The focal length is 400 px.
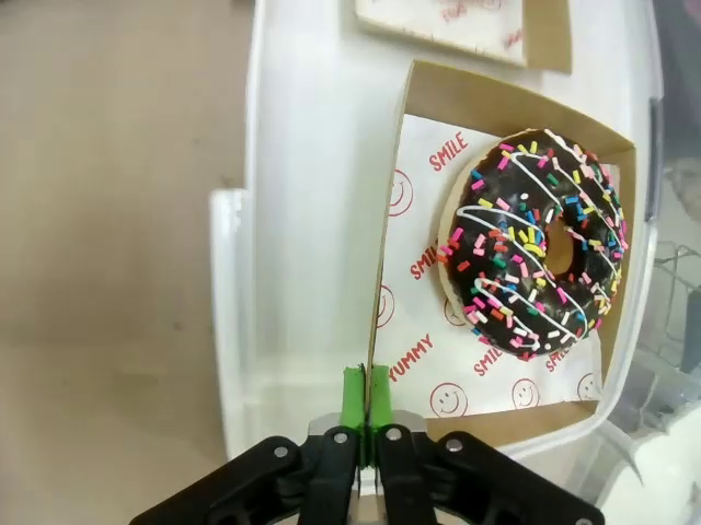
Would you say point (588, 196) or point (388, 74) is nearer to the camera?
point (588, 196)

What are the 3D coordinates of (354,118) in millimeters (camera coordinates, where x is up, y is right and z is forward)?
(78, 2, 192)

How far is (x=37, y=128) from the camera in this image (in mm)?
154

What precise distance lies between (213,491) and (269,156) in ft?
0.495

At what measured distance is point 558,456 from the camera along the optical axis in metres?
0.298

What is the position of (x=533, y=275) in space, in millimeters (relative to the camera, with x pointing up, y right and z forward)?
(-2, 67, 135)

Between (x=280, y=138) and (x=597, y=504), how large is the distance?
1.851 feet

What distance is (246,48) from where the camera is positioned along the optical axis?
17.3 centimetres

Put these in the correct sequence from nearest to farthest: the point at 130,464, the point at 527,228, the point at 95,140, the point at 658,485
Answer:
the point at 527,228 → the point at 95,140 → the point at 130,464 → the point at 658,485

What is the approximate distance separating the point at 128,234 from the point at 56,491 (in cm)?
21.2

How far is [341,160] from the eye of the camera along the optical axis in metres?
0.194

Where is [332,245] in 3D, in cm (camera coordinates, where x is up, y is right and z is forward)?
(1.3, -1.0, 20.2)

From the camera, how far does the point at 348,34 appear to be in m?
0.180

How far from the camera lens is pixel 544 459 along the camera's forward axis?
0.292 meters

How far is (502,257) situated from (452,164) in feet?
0.155

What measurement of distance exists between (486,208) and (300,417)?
16.0 centimetres

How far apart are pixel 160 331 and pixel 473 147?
0.600 ft

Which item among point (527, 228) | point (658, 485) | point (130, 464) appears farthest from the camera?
point (658, 485)

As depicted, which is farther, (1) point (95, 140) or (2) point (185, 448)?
(2) point (185, 448)

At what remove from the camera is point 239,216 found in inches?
6.63

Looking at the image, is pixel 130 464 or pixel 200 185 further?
pixel 130 464

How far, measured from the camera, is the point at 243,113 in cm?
18.2

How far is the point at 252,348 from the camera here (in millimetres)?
187
